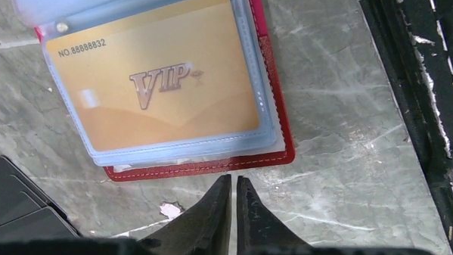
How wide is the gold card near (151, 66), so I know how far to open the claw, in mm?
~53 millimetres
